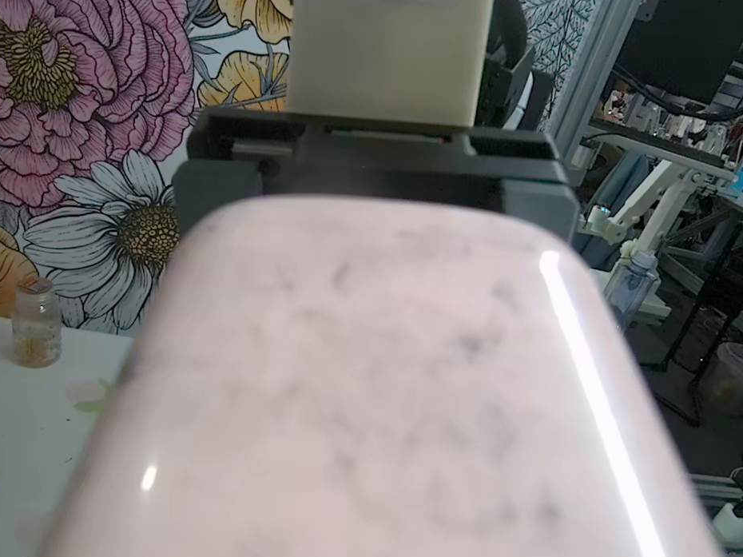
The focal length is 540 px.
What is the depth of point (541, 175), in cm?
13.1
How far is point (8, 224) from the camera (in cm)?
71.6
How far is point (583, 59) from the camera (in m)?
0.686
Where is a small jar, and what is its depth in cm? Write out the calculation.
Position in the image: (33, 323)
Opposite edges: (37, 276), (37, 367)
Span in the image = 367 - 276 = 91 px
True span ~ 10.4 cm
Distance from the camera = focal length * true span / span in the image = 540 * 10.4 / 91 = 61.7 cm
